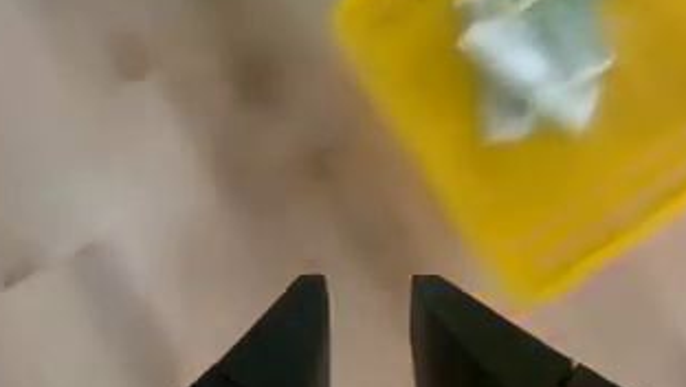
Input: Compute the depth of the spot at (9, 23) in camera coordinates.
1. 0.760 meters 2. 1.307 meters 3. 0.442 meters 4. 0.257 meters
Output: 4
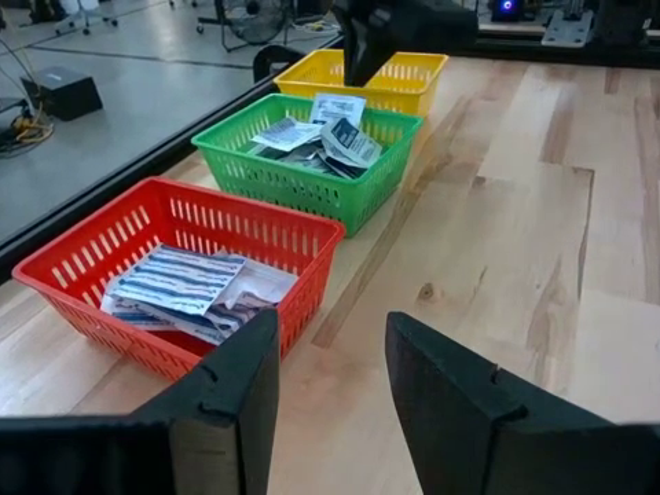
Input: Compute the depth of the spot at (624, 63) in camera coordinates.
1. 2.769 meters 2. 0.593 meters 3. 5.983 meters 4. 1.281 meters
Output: 2
